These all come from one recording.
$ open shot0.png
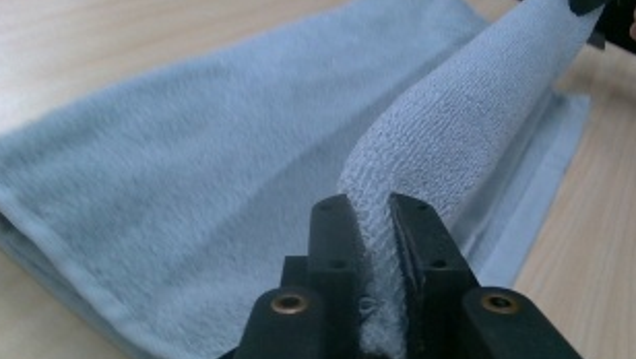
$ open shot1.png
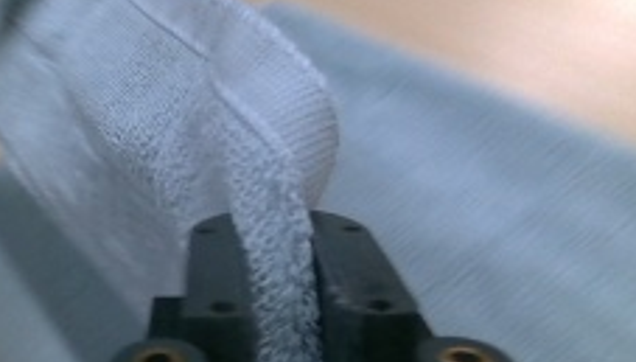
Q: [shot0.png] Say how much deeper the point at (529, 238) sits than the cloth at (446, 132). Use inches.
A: 3.7 inches
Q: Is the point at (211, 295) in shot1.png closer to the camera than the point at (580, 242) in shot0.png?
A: yes
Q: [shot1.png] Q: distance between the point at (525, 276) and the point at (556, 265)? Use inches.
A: 0.6 inches
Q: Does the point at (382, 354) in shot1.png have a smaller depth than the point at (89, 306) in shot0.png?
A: yes
